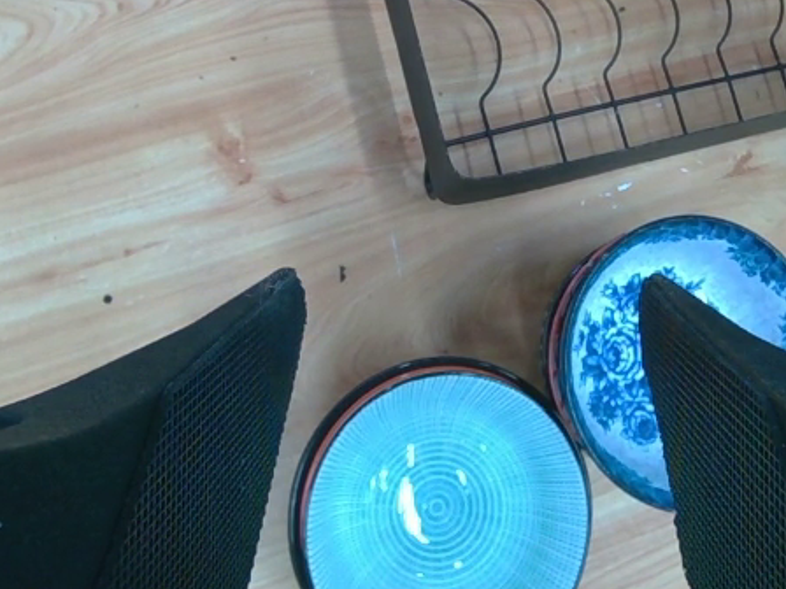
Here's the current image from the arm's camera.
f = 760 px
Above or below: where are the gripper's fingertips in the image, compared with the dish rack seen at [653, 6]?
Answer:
below
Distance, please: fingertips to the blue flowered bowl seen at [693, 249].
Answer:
8.2 in
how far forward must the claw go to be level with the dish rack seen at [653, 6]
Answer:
11.5 in
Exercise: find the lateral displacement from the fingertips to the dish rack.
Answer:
4.0 in to the right
